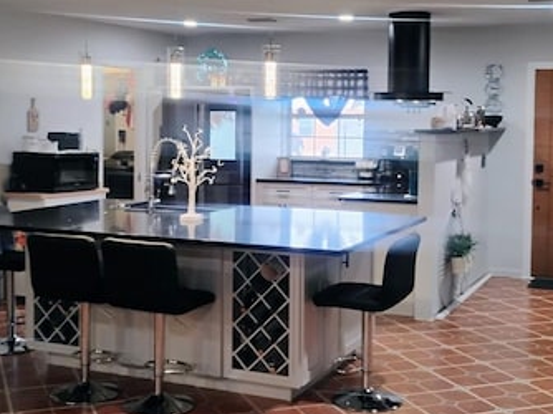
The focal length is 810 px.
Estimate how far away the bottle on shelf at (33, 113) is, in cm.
687.5
